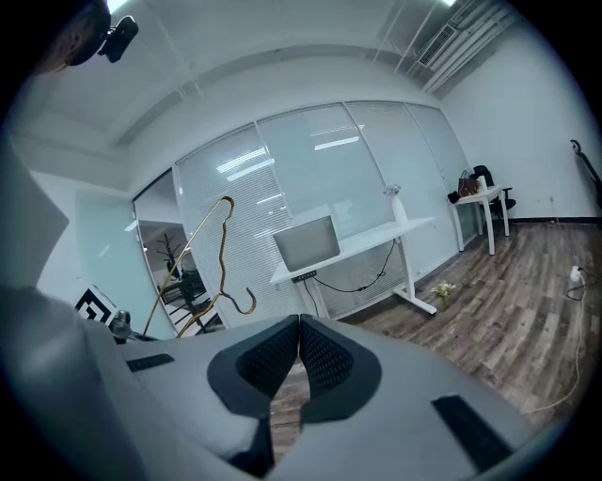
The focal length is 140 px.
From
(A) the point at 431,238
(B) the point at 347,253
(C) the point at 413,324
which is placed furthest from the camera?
(A) the point at 431,238

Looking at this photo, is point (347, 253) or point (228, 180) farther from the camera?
point (228, 180)

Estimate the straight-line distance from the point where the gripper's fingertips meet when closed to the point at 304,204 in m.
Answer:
1.291

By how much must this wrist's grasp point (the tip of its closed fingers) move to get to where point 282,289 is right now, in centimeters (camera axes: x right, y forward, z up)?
(-17.9, 124.7, -41.9)

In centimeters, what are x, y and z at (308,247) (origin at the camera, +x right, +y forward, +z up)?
(4.1, 77.7, -3.0)

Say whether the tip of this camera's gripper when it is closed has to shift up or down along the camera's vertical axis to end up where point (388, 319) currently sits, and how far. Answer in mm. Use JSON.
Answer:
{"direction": "down", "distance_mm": 647}

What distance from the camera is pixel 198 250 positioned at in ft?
4.244

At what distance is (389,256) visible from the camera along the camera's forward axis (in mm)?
1416

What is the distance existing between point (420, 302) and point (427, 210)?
1.112 meters

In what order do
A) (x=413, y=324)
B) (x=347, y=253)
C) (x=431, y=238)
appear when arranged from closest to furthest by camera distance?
(x=347, y=253) < (x=413, y=324) < (x=431, y=238)

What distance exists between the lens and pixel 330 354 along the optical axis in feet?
0.227

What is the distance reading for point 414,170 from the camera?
4.455 feet

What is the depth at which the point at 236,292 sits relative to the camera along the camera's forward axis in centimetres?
133.2

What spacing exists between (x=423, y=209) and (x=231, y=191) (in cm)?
217.8

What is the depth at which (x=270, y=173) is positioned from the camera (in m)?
1.307

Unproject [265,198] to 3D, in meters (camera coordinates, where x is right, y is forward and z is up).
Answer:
(-0.345, 1.315, 0.420)

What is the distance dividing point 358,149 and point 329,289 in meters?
1.531

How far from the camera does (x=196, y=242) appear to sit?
1290mm

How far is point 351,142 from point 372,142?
27.6 centimetres

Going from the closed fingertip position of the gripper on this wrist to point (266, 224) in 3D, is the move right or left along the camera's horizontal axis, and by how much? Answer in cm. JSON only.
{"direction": "left", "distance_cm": 32.5}

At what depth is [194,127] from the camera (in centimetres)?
119.4

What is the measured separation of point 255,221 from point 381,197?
131.6cm

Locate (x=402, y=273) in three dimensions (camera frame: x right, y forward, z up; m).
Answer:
(1.182, 1.447, -0.374)

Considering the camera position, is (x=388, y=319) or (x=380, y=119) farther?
(x=380, y=119)

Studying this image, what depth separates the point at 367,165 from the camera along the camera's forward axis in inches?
52.45

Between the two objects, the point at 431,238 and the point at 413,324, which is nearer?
the point at 413,324

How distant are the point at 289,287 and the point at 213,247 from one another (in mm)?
858
